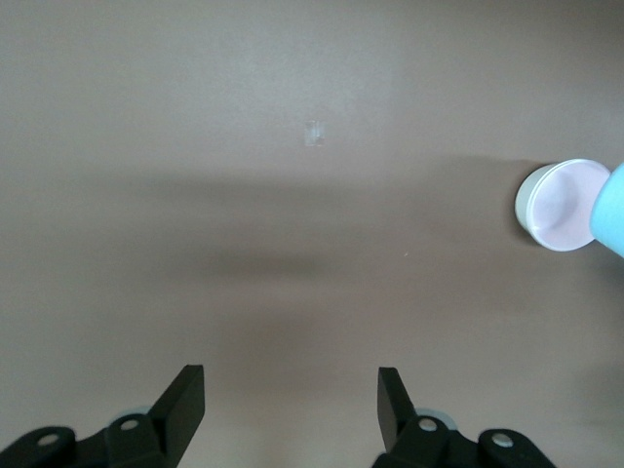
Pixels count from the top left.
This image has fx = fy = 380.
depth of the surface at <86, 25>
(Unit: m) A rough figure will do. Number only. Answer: 0.41
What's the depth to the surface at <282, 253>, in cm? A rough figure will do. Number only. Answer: 51
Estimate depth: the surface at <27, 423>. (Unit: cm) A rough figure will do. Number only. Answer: 54
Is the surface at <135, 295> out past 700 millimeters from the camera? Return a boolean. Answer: False
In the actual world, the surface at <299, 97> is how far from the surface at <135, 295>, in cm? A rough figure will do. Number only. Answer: 34
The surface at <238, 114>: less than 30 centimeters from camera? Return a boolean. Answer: False
